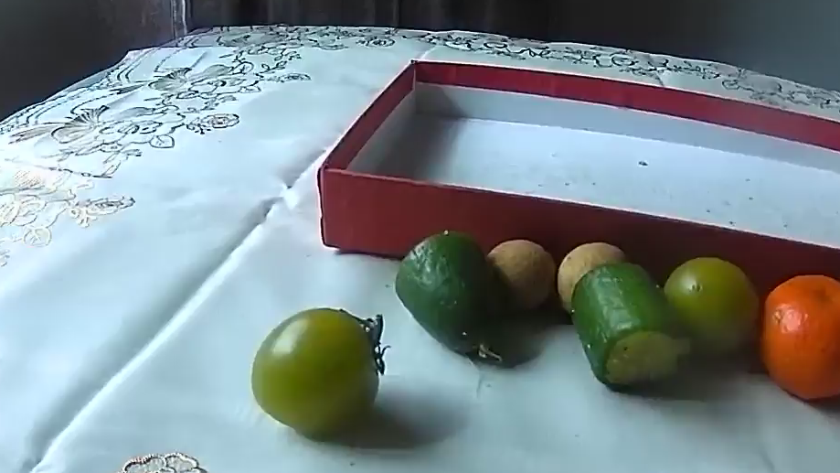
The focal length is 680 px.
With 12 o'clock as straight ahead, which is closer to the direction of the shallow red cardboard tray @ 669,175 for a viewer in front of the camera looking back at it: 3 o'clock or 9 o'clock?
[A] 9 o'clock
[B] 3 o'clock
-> [A]
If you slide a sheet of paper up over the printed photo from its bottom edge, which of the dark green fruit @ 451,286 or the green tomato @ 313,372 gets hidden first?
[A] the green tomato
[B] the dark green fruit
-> [A]
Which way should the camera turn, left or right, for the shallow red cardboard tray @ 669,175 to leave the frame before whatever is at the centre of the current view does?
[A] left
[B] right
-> [A]
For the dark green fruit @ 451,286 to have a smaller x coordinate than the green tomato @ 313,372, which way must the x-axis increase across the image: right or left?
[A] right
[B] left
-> [B]
